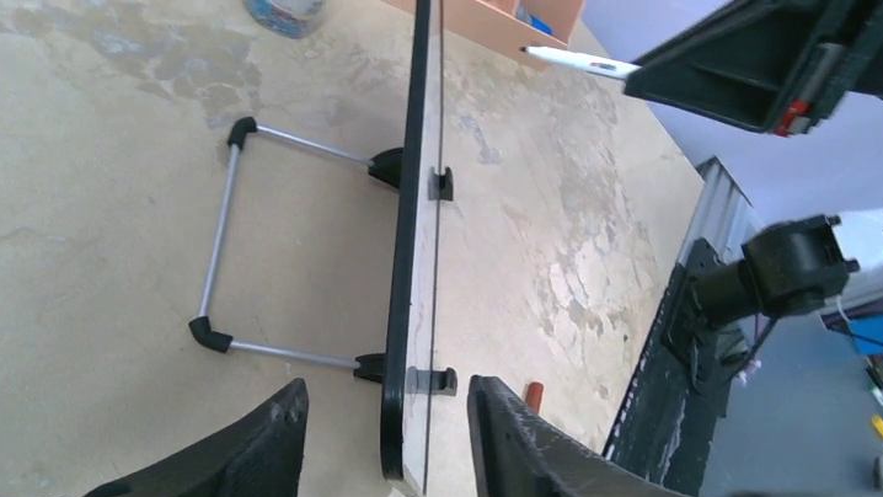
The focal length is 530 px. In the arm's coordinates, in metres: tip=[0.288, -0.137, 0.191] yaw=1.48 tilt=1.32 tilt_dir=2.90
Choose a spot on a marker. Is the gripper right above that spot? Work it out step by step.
Marker: at (601, 67)
Where the gripper would land: (399, 389)
Gap right in the image ≈ 0.134 m
Gap up in the image ≈ 0.218 m
Image right, in the arm's axes = (cos(yaw), sin(yaw)) = (cos(1.48), sin(1.48)) = (0.091, 0.996)
Image up, in the arm's axes = (-sin(yaw), cos(yaw)) = (-0.996, 0.091)
Move = gap right × image right + gap up × image up = 0.134 × (0.091, 0.996) + 0.218 × (-0.996, 0.091) = (-0.205, 0.153) m
Target = tip + move = (0.288, -0.137) + (-0.205, 0.153) = (0.083, 0.016) m
Length of the move = √((-0.205)² + 0.153²) = 0.256 m
Lined up (within 0.02 m)? 0.256 ≥ 0.02, so no
